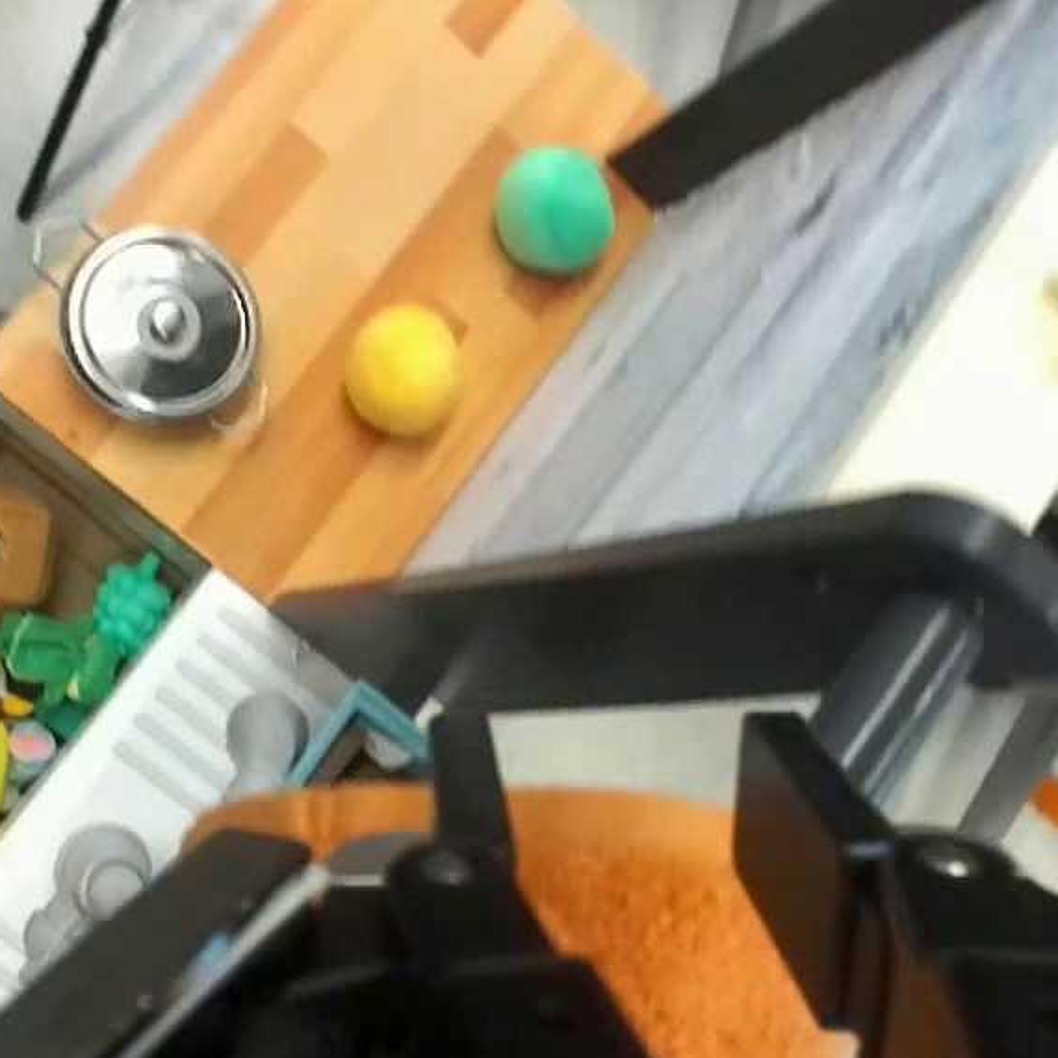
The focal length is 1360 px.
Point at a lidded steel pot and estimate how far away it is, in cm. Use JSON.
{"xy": [160, 323], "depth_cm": 68.8}
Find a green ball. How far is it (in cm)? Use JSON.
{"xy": [554, 210], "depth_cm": 74.0}
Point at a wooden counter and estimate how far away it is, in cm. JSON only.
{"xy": [344, 151], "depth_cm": 74.7}
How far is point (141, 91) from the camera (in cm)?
127.1
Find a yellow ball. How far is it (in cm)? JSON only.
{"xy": [401, 368], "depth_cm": 71.0}
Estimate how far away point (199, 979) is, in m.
0.107
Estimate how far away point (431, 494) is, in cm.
75.5
